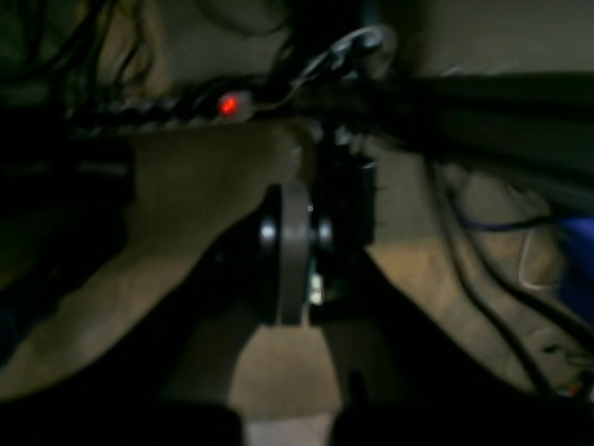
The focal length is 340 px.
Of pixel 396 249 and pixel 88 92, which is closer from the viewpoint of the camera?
pixel 88 92

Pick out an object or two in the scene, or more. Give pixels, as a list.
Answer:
- red light (226, 105)

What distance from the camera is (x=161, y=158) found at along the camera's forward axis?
2.243ft

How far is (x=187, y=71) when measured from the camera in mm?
616

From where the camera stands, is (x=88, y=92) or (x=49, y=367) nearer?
(x=88, y=92)

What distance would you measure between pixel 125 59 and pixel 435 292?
0.877 m

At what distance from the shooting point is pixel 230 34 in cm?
60.2

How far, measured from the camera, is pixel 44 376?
84.7cm

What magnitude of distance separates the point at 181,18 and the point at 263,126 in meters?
0.233

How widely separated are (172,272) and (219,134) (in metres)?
0.346

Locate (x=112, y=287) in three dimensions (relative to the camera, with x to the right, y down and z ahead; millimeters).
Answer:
(-437, 151, 777)

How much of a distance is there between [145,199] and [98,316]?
1.091ft

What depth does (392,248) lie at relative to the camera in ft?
2.747

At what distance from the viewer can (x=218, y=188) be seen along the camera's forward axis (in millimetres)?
726

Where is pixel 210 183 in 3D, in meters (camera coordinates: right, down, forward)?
(-0.188, -0.084, 0.719)

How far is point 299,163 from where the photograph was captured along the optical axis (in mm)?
730

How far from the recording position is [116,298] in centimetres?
79.0
